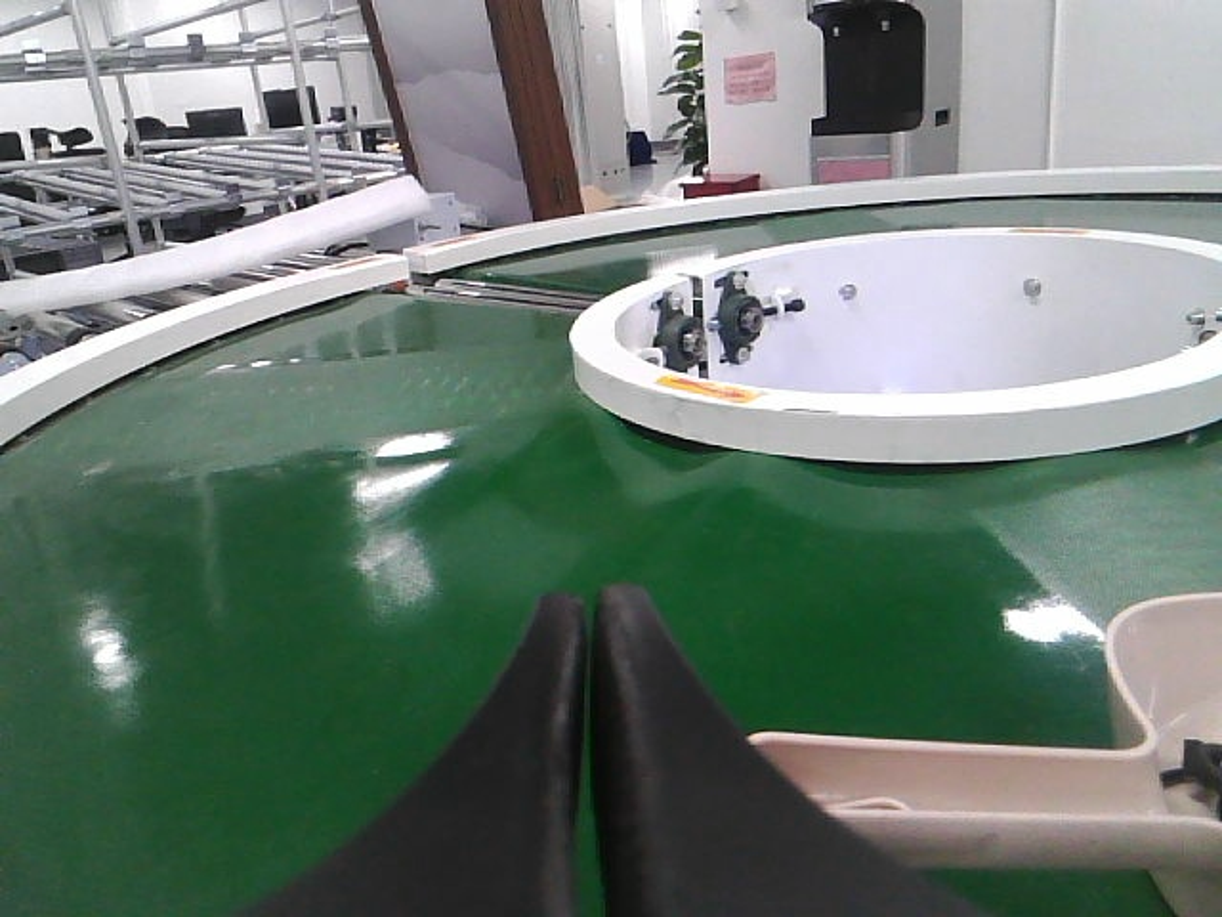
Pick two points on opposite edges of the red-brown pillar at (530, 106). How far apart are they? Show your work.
True span ~ 12.0 cm
Opposite edges: (508, 112), (562, 100)
Apparent span = sqrt((562 - 508)**2 + (112 - 100)**2) = 55 px
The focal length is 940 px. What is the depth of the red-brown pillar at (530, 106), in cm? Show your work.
Depth = focal length * true span / apparent span = 940 * 12.0 / 55 = 205.1 cm
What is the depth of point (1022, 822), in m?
0.21
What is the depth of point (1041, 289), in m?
1.04
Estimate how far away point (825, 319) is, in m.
1.12
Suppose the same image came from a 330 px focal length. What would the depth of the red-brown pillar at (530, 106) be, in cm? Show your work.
Depth = focal length * true span / apparent span = 330 * 12.0 / 55 = 72.0 cm
